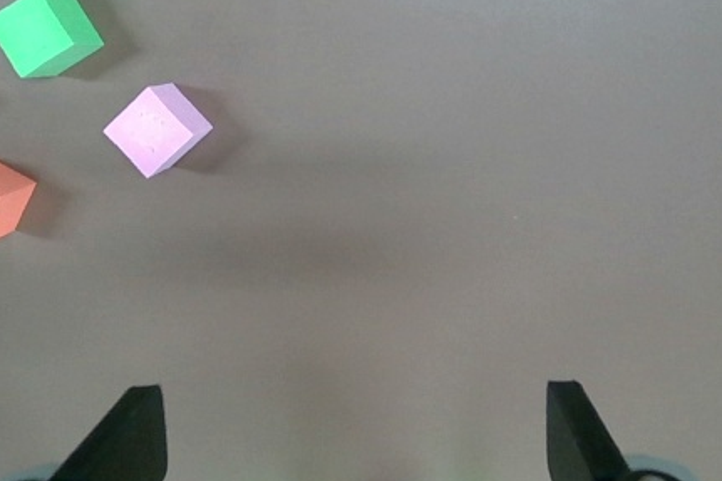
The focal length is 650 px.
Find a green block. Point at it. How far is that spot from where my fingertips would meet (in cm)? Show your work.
Where the fingertips would meet: pixel (356, 394), depth ≈ 16.4 cm
Green block: pixel (44, 31), depth ≈ 57.8 cm
Ahead = object depth - fingertip depth = 57.8 - 16.4 = 41.4 cm
Right of the fingertips ≈ -30.8 cm
Down from the fingertips ≈ -17.4 cm
Straight-line distance = √(ahead² + right² + down²) = √(41.4² + (-30.8)² + (-17.4)²) = 54.5 cm
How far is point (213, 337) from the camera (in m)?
0.691
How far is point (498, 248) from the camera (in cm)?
66.1
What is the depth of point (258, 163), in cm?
65.5
